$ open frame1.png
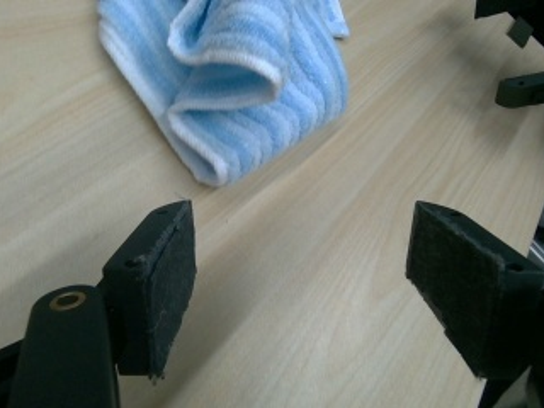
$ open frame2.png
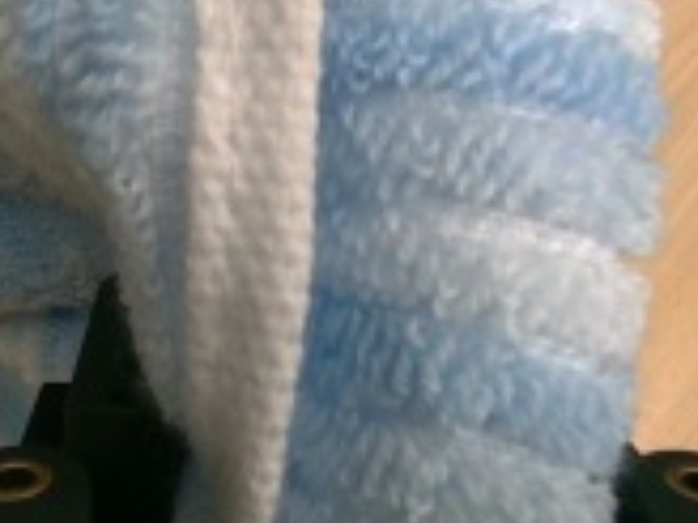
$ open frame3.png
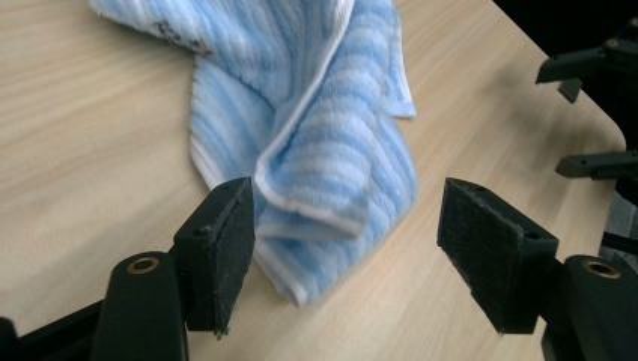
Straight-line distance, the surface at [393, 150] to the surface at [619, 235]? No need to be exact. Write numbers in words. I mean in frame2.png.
two centimetres
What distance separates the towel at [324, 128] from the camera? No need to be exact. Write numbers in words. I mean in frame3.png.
thirteen centimetres
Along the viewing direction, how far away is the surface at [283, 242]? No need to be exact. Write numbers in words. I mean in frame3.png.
fifteen centimetres
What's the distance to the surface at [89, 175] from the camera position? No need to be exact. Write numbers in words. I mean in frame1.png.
fourteen centimetres
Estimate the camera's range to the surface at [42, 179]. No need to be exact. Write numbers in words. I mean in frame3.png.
fourteen centimetres
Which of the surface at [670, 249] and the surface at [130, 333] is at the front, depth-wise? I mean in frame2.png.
the surface at [130, 333]
